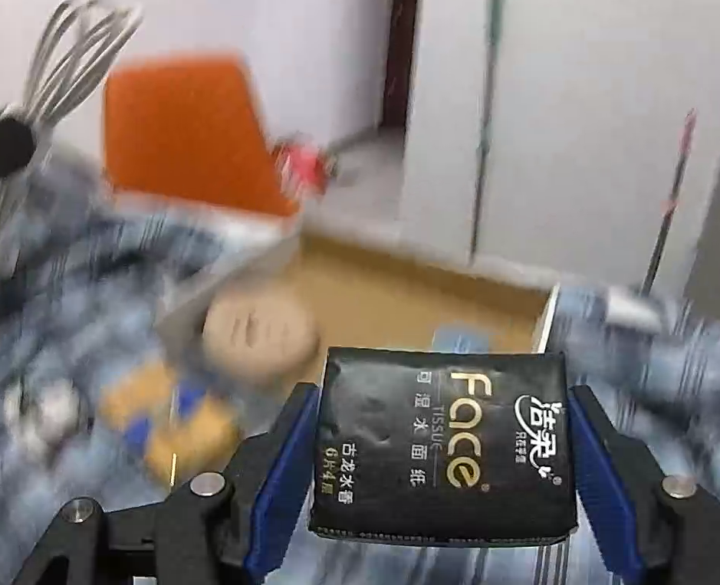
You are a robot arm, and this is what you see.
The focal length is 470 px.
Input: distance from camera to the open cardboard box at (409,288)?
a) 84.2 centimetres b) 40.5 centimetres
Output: b
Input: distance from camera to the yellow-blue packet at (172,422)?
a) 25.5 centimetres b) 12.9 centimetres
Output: a
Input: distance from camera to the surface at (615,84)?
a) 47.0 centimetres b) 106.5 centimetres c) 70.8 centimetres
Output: b
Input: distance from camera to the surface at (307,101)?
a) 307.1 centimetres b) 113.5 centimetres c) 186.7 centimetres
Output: a
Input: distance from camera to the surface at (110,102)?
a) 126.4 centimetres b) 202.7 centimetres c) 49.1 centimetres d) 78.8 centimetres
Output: d
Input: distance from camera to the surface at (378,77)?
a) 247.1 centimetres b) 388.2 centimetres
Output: b
